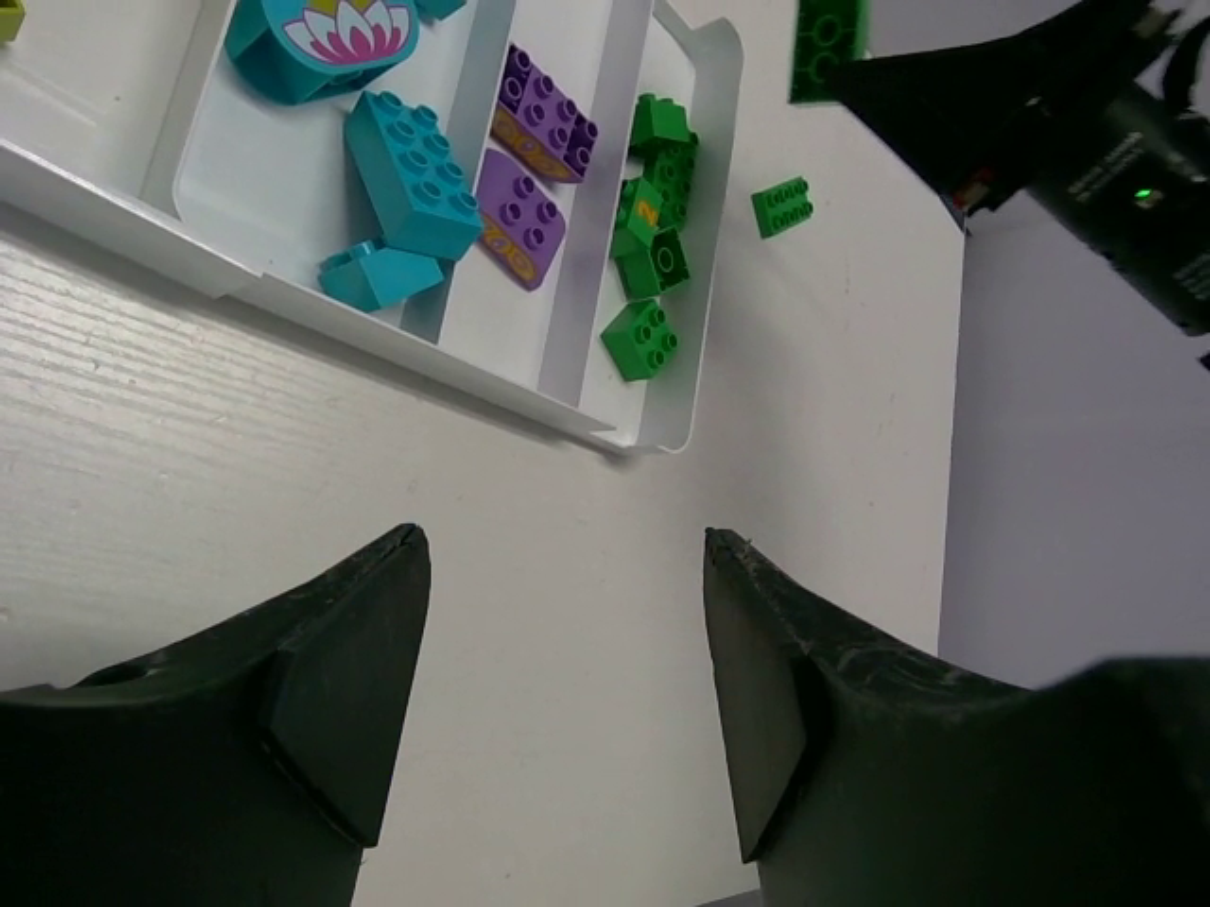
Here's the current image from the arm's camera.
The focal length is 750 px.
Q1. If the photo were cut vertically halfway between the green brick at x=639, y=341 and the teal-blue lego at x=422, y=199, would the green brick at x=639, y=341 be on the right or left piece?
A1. right

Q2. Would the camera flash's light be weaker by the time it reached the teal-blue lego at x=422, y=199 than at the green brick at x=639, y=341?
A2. no

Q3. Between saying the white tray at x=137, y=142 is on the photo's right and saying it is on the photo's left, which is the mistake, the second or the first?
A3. the first

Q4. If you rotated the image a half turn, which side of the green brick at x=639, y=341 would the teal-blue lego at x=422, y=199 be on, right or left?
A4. right

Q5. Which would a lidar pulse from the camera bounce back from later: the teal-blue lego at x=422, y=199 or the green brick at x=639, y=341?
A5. the green brick

